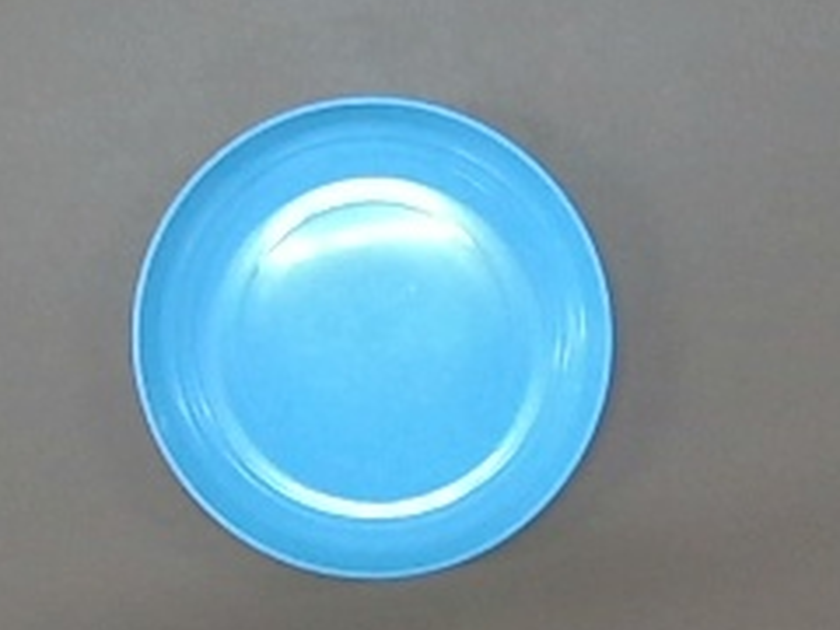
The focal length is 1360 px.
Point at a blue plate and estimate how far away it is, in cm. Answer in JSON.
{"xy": [190, 446], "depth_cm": 57.2}
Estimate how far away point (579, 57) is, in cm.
56.2
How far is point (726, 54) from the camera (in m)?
0.560
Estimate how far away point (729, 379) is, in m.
0.580
